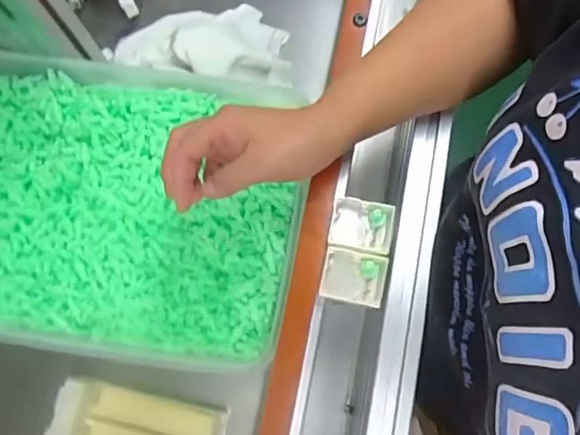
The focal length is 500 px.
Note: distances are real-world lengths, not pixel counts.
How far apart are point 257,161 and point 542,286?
0.586ft

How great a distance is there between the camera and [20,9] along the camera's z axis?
0.396 m

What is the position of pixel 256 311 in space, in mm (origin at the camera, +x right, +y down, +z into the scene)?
(-28, 79, 417)

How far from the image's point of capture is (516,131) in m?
0.258

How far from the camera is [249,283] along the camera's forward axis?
426mm

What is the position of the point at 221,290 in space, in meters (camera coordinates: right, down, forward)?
(-0.061, 0.066, 0.447)

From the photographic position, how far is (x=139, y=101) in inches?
18.17

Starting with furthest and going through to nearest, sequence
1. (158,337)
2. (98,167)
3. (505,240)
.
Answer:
(98,167)
(158,337)
(505,240)

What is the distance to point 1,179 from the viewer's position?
17.96 inches

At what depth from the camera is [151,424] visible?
45.2 centimetres

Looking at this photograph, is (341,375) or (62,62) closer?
(62,62)

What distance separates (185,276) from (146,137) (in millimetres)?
134

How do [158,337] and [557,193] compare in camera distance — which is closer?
[557,193]

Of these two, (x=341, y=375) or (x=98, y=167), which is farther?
(x=341, y=375)

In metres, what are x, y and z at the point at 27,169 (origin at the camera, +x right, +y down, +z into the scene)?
(-0.245, -0.045, 0.463)

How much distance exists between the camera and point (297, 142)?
0.320m

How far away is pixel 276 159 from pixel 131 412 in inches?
11.42

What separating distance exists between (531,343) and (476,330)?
74 millimetres

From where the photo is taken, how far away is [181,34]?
509mm

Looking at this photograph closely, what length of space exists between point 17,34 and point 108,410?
341 mm

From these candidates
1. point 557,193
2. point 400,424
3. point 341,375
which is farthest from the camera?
point 341,375

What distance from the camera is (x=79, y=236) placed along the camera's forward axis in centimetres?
44.5

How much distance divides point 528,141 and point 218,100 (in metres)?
0.282
